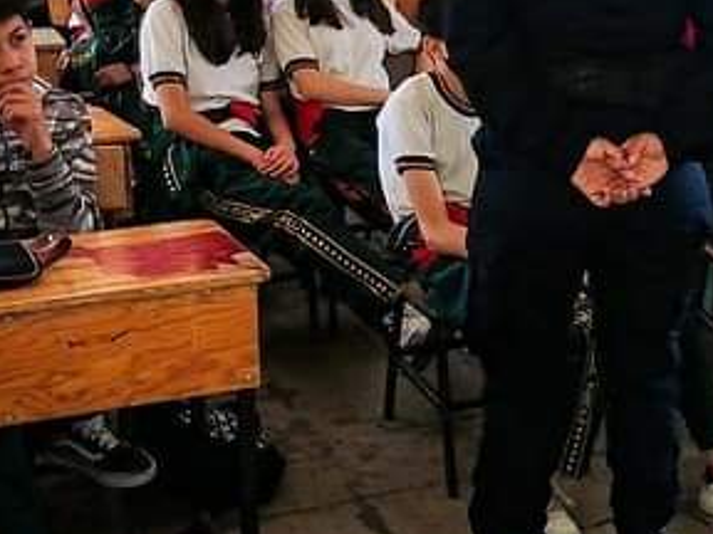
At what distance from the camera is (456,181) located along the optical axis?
3.24m

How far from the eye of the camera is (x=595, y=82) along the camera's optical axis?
87.1 inches

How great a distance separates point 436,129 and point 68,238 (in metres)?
0.99

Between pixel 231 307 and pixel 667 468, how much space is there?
0.79 meters

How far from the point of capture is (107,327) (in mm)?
2273

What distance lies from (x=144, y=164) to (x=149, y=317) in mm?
1669

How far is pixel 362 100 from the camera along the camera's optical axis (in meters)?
4.01

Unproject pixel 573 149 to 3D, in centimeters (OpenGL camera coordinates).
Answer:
(34, 18, -224)

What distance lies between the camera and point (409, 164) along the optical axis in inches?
123

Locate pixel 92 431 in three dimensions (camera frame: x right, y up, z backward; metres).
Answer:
(-0.51, -0.32, -2.96)

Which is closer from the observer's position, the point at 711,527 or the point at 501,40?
the point at 501,40

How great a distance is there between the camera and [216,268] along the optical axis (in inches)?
92.4

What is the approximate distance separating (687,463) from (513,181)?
118 centimetres

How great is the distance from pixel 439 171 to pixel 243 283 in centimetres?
100

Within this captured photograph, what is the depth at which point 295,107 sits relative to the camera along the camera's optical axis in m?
4.08

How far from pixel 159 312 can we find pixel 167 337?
0.04 m

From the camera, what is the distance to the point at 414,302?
3.05m

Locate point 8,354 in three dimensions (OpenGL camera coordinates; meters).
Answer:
(-0.50, -0.13, -2.23)

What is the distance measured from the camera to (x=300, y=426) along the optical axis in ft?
11.5
